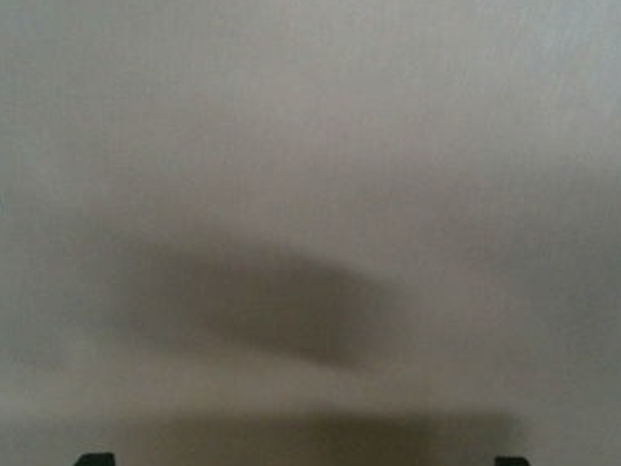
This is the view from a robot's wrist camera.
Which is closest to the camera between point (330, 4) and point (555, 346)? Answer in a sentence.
That would be point (330, 4).
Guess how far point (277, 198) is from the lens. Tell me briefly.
About 19.6 centimeters from the camera.
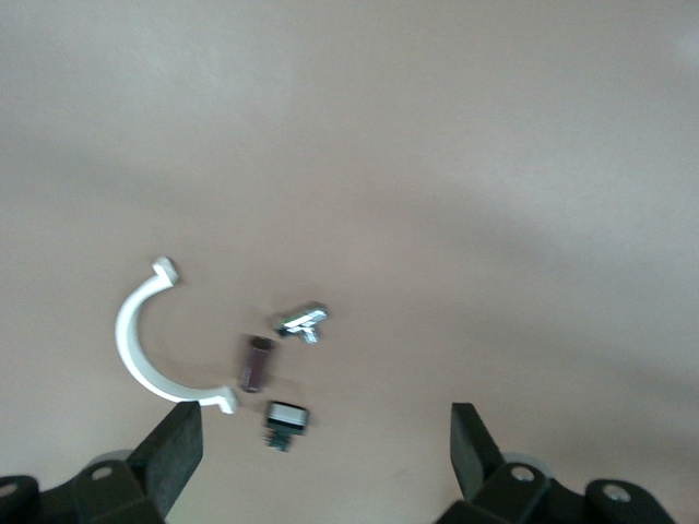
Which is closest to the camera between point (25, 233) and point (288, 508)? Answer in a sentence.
That would be point (25, 233).
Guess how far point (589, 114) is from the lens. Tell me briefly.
About 44.4 centimeters from the camera.
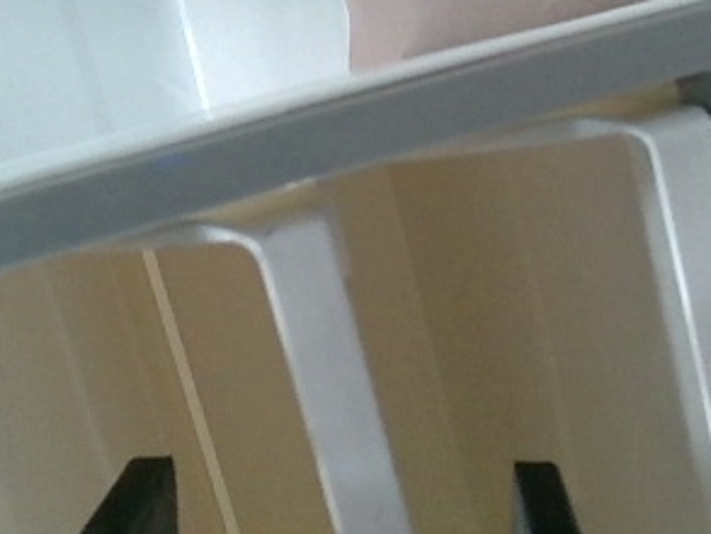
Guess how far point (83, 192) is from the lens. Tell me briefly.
About 13.3 centimeters from the camera.
